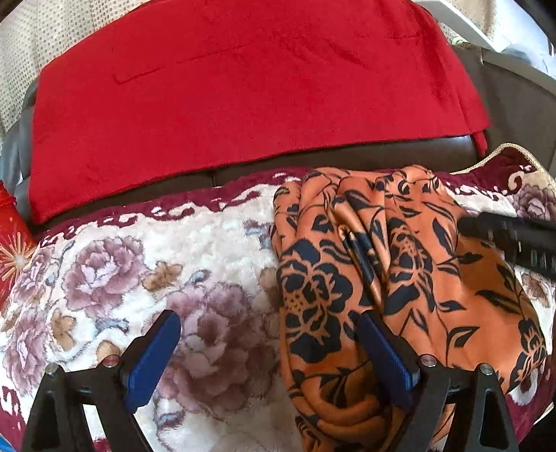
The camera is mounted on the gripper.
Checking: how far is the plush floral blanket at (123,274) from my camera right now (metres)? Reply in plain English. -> Its depth is about 0.220m.
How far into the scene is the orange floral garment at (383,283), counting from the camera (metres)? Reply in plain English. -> 0.121m or so.
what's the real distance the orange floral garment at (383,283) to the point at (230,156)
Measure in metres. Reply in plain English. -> It comes to 0.371m.
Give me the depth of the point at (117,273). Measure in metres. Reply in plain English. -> 0.221m, roughly.
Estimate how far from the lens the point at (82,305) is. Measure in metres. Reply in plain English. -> Roughly 0.183m from the viewpoint.
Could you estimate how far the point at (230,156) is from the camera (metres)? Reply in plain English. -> Approximately 0.420m.
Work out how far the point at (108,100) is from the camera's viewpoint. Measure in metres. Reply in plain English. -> Somewhere near 0.378m.
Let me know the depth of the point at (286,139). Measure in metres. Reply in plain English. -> 0.418m from the camera.
